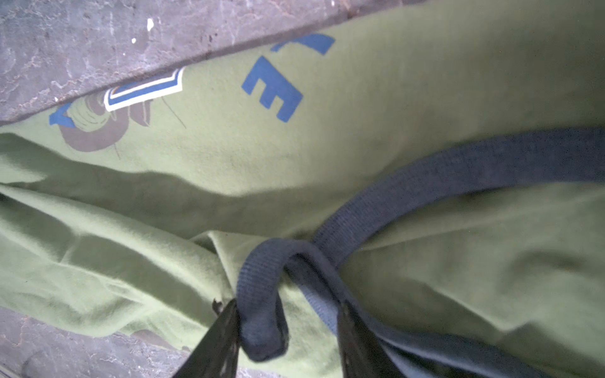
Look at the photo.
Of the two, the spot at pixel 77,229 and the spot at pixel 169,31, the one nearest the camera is the spot at pixel 169,31.
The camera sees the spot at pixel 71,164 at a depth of 0.157 m.
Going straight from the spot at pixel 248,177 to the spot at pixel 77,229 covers 0.137 m.
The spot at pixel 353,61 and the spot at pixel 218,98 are 0.072 m apart.
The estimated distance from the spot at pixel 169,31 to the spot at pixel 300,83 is 0.086 m.
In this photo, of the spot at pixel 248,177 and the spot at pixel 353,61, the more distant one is the spot at pixel 248,177.
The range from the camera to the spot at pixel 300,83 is 0.103 m.
